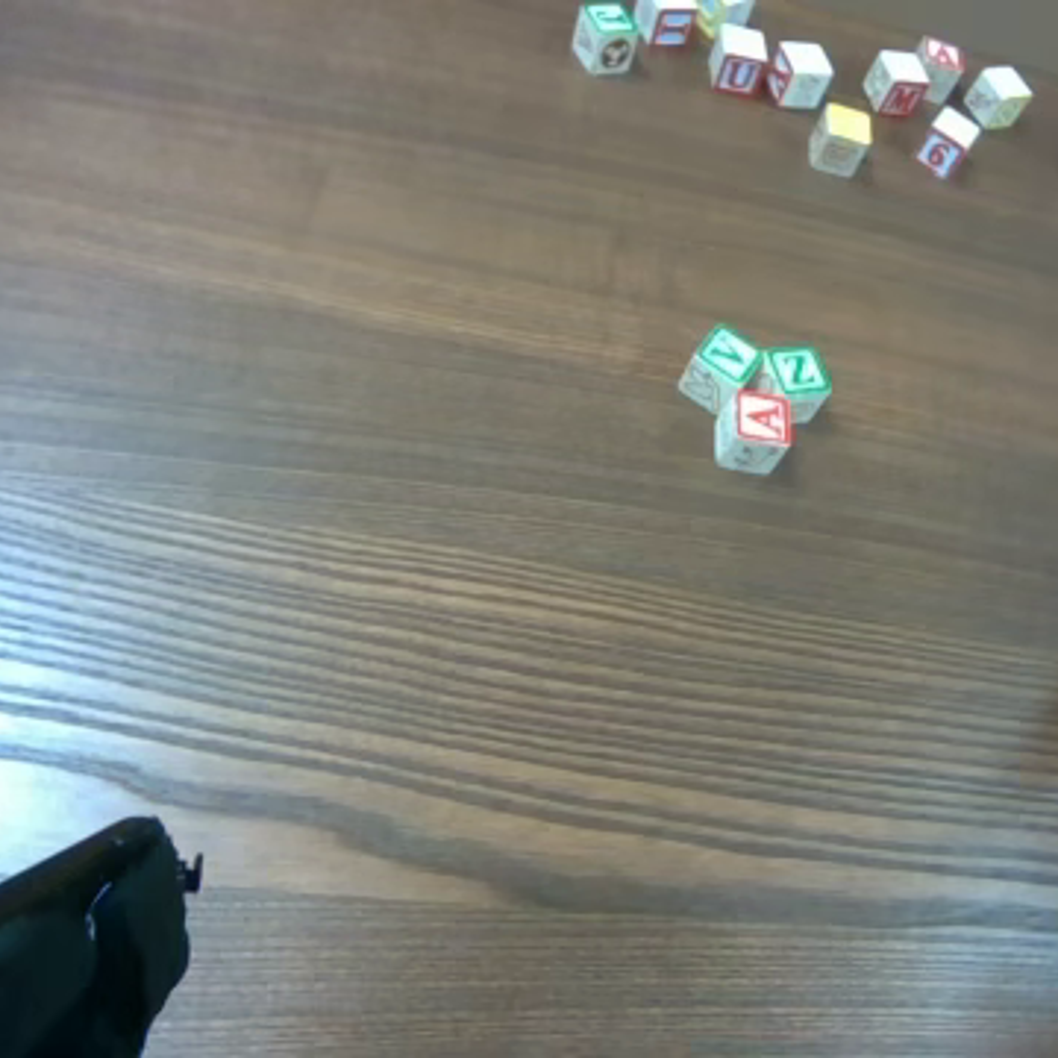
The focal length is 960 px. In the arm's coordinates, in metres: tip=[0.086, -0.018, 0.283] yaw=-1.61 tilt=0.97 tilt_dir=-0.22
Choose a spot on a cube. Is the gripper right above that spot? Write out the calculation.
Cube: pixel (724, 365)
Where the gripper would land: (430, 994)
Gap right in the image ≈ 0.114 m
Gap up in the image ≈ 0.294 m
Image right, in the arm's axes = (cos(yaw), sin(yaw)) = (cos(-1.61), sin(-1.61)) = (-0.039, -0.999)
Image up, in the arm's axes = (-sin(yaw), cos(yaw)) = (0.999, -0.039)
Move = gap right * image right + gap up * image up = 0.114 * (-0.039, -0.999) + 0.294 * (0.999, -0.039) = (0.289, -0.125) m
New position = tip + move = (0.086, -0.018) + (0.289, -0.125) = (0.375, -0.143) m
Distance to move = sqrt(0.289^2 + (-0.125)^2) = 0.315 m
Lined up (within 0.02 m)? 0.315 >= 0.02, so no
